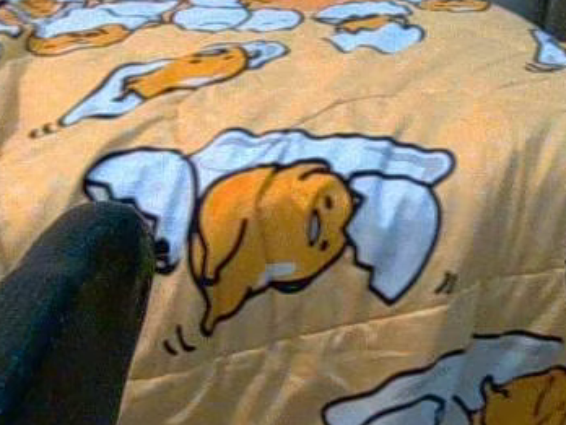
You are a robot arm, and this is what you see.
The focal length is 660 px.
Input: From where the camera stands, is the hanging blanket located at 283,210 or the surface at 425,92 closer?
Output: hanging blanket located at 283,210
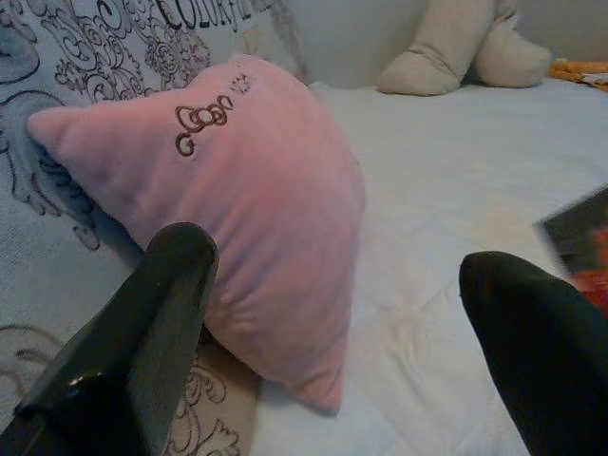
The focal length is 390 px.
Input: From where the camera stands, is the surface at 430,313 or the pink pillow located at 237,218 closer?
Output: pink pillow located at 237,218
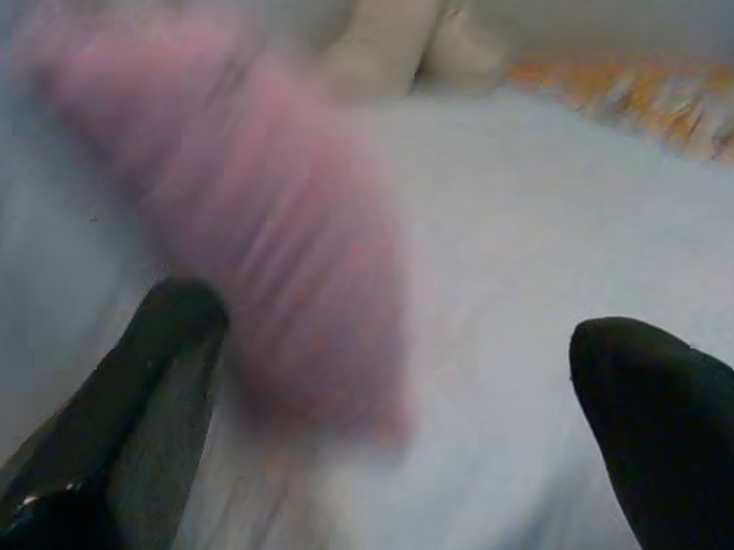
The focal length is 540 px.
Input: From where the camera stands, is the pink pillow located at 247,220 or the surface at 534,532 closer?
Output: pink pillow located at 247,220
